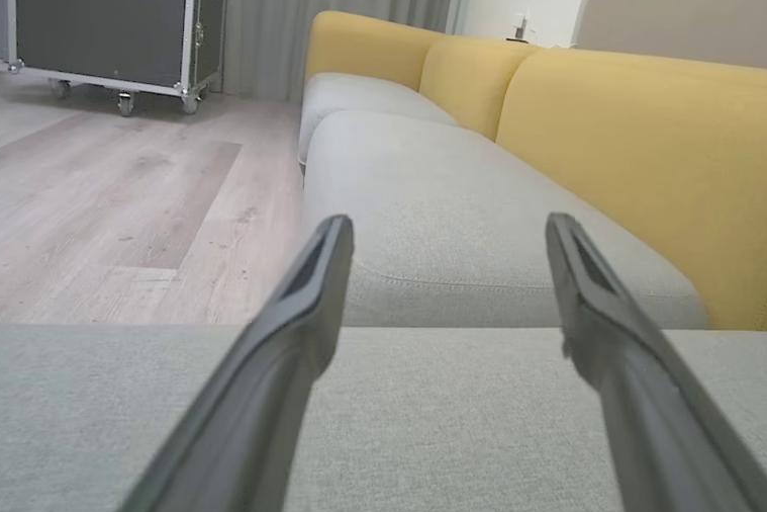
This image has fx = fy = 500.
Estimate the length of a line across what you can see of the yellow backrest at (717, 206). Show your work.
True size ≈ 41.2 cm
Endpoints: (706, 304), (735, 67)
Size in pixels = √((735 − 706)² + (304 − 67)²) = 239 px
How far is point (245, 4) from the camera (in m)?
3.188
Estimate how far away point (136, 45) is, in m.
2.143
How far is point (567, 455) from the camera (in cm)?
28.7
